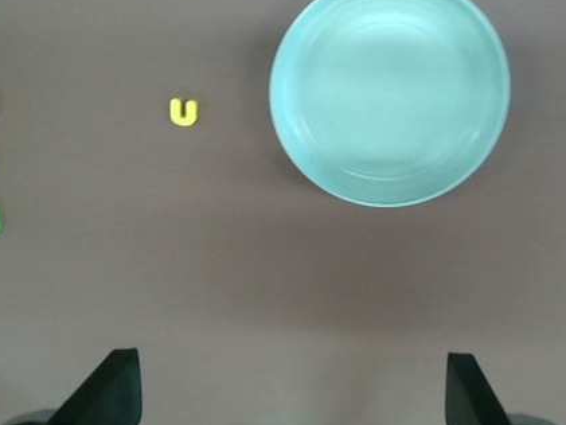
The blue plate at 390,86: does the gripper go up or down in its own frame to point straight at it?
up

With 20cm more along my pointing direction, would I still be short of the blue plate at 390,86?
yes

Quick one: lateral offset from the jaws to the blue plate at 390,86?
right by 6.4cm

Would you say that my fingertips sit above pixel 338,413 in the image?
yes

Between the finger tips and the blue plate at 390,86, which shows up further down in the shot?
the finger tips

